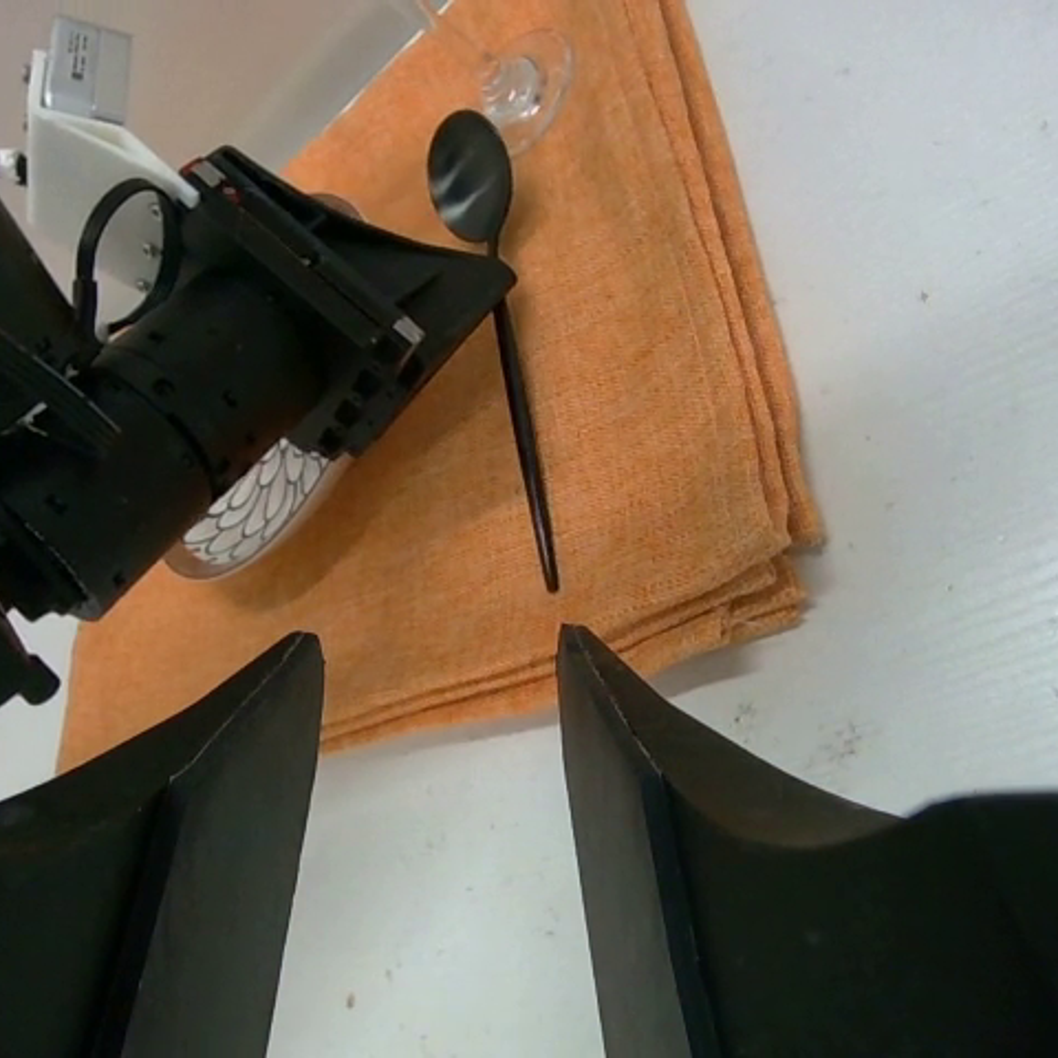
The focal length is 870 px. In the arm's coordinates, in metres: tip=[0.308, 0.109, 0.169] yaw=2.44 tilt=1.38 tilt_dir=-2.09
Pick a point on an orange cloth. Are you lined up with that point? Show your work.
Orange cloth: at (649, 331)
Going straight down, the gripper lands at: (812, 757)
Gap right in the image ≈ -0.022 m
Gap up in the image ≈ 0.145 m
Image right, in the arm's axes = (cos(yaw), sin(yaw)) = (cos(2.44), sin(2.44)) = (-0.764, 0.645)
Image up, in the arm's axes = (-sin(yaw), cos(yaw)) = (-0.645, -0.764)
Move = gap right × image right + gap up × image up = -0.022 × (-0.764, 0.645) + 0.145 × (-0.645, -0.764) = (-0.077, -0.125) m
New position = tip + move = (0.308, 0.109) + (-0.077, -0.125) = (0.231, -0.016) m
Distance to move = √((-0.077)² + (-0.125)²) = 0.147 m
Lined up (within 0.02 m)? 0.147 ≥ 0.02, so no
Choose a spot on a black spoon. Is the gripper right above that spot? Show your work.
Black spoon: at (468, 164)
Going straight down, the gripper lands at: (812, 757)
Gap right in the image ≈ -0.075 m
Gap up in the image ≈ 0.240 m
Image right, in the arm's axes = (cos(yaw), sin(yaw)) = (cos(2.44), sin(2.44)) = (-0.764, 0.645)
Image up, in the arm's axes = (-sin(yaw), cos(yaw)) = (-0.645, -0.764)
Move = gap right × image right + gap up × image up = -0.075 × (-0.764, 0.645) + 0.240 × (-0.645, -0.764) = (-0.098, -0.232) m
New position = tip + move = (0.308, 0.109) + (-0.098, -0.232) = (0.210, -0.123) m
Distance to move = √((-0.098)² + (-0.232)²) = 0.252 m
Lined up (within 0.02 m)? 0.252 ≥ 0.02, so no
